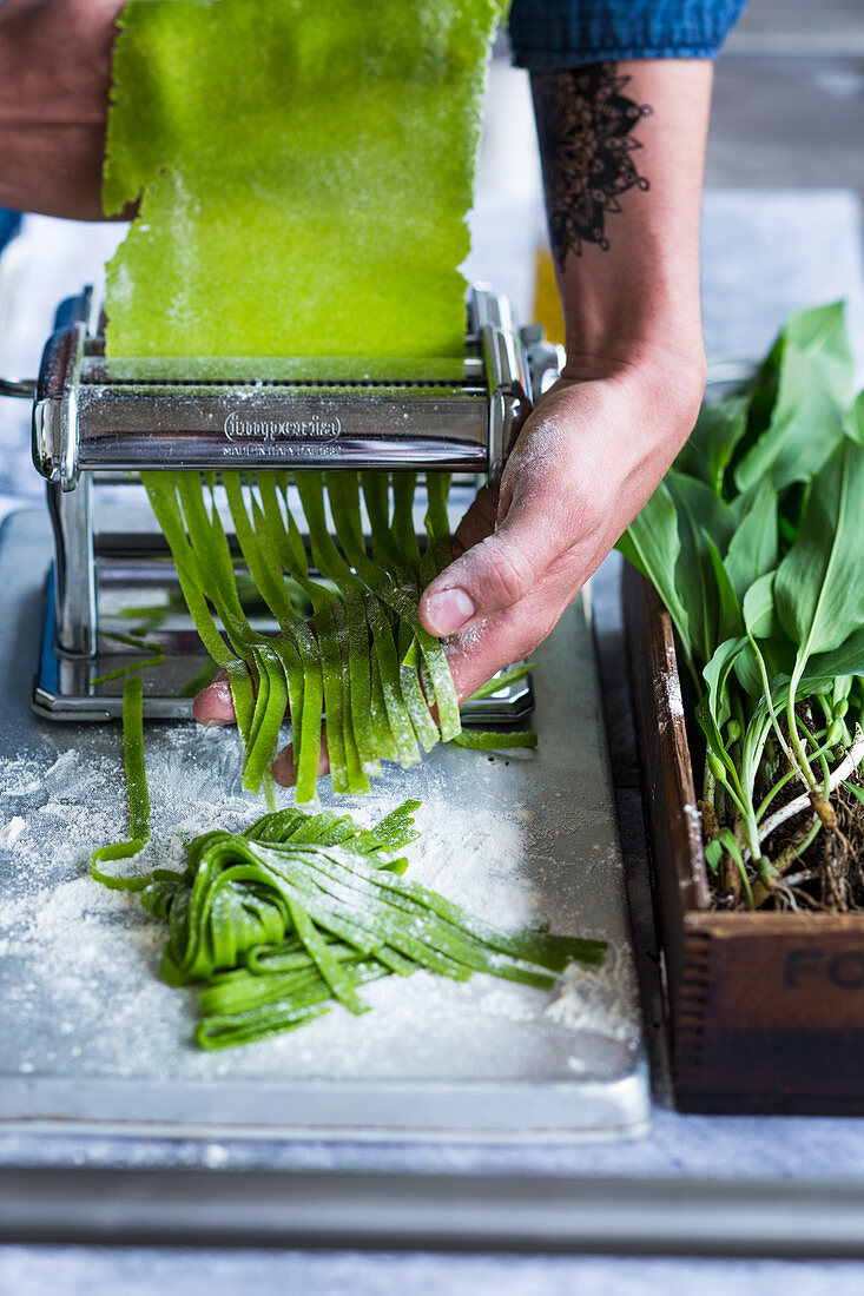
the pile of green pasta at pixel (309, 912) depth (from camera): 671 mm
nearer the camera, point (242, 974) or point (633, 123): Point (242, 974)
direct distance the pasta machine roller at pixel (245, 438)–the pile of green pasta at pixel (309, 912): 198 mm
